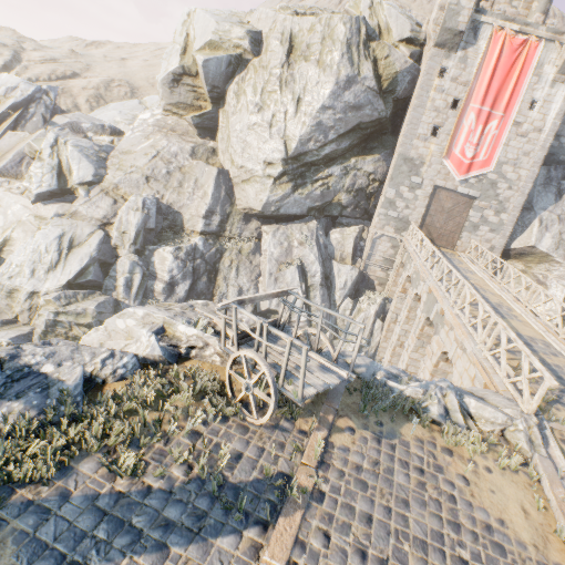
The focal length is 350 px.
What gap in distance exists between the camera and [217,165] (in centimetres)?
2714

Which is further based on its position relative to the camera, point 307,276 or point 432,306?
point 307,276

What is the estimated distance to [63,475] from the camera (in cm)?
474

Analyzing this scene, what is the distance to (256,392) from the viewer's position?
5862 mm

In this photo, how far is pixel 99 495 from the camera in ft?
15.1

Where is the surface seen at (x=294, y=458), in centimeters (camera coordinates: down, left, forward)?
(268, -20, 564)

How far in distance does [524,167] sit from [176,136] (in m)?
25.2

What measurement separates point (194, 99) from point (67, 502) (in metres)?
29.7

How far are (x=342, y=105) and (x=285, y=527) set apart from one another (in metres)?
23.5

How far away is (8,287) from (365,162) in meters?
23.0

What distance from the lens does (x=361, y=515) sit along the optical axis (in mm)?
5013

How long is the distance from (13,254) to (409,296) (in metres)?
23.2

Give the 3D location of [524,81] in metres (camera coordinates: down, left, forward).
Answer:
(-12.30, -14.79, 19.74)

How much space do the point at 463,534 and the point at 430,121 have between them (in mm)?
22766

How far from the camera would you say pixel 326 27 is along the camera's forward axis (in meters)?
22.6

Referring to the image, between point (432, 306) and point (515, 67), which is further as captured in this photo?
point (515, 67)

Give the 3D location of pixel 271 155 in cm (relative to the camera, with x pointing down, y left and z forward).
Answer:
(-865, 67, 2364)

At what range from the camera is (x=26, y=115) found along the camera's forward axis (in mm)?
27818

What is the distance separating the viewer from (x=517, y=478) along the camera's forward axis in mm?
6214

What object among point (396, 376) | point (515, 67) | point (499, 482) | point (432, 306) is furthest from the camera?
point (515, 67)

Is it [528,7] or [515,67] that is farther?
[528,7]

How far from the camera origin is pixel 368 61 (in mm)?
22211

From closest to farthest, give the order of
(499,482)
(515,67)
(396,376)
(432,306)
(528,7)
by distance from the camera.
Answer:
(499,482) < (396,376) < (432,306) < (515,67) < (528,7)
